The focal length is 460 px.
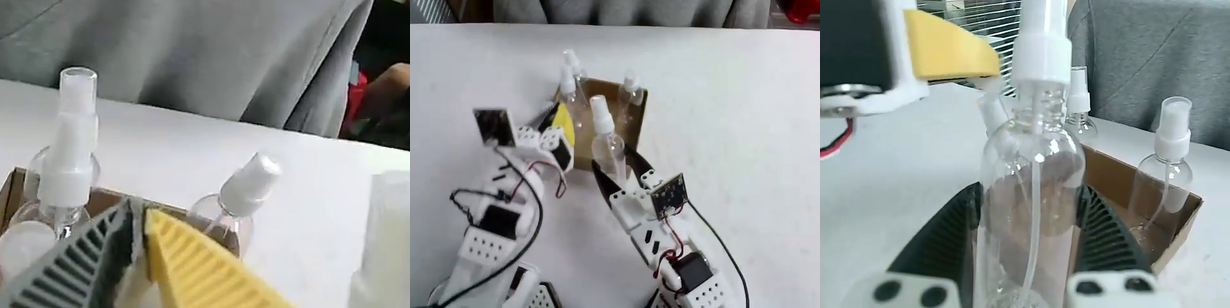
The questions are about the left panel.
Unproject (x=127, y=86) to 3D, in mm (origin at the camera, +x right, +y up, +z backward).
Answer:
(-83, 72, -490)

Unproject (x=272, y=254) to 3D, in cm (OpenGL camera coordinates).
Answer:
(5.4, -8.0, -38.2)

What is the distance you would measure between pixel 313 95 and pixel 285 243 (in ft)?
0.689

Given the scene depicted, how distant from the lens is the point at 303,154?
50.2 cm

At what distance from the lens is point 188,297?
0.324 feet

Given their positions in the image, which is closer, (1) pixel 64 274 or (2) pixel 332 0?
(1) pixel 64 274

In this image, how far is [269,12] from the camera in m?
0.464

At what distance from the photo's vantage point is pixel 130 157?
408 mm

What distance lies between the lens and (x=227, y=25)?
1.544 feet

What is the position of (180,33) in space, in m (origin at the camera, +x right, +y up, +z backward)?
(-0.025, 0.125, -0.474)

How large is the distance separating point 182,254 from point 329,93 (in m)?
0.460

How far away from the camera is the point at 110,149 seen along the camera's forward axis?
41.0 centimetres

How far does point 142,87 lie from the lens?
0.499 meters

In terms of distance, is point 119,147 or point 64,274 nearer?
point 64,274

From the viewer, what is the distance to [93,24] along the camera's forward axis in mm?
440

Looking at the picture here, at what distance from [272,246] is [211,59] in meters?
0.214

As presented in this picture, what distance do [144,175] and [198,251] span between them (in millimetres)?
291

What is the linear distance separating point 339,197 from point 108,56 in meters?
0.269

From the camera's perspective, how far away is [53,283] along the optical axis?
9.2cm

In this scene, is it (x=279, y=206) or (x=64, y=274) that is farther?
(x=279, y=206)

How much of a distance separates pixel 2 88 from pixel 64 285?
1.206ft
